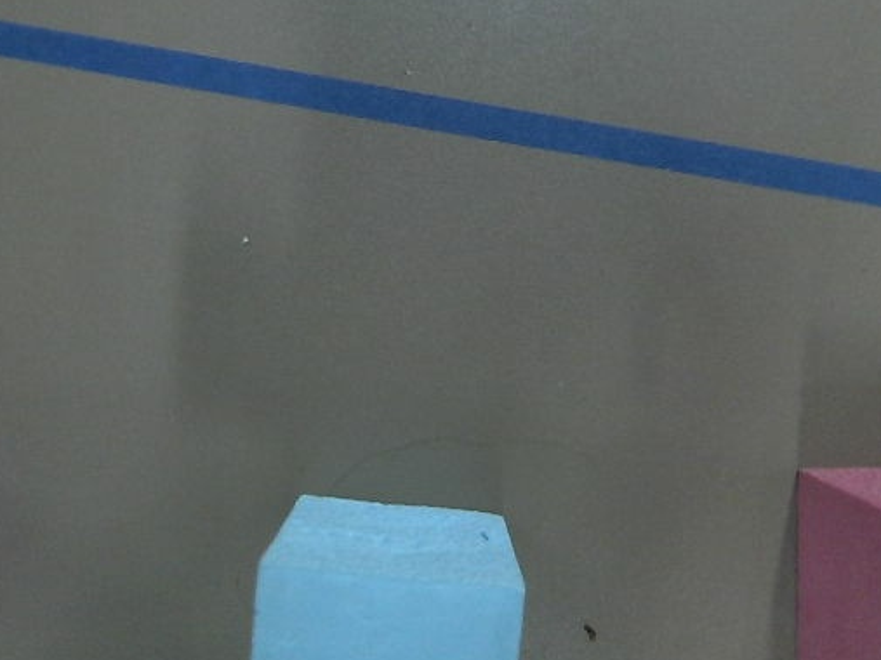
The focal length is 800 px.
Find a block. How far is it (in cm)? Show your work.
Location: (388, 603)
Endpoints: (255, 595), (522, 617)
Size in pixels = sqrt((522 - 255)^2 + (617 - 595)^2) = 268 px
Actual size ≈ 5.7 cm
Depth = focal length * actual size / size in pixels = 800 * 5.7 / 268 = 17.0 cm
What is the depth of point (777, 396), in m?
0.23
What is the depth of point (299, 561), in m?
0.17
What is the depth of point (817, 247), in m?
0.23
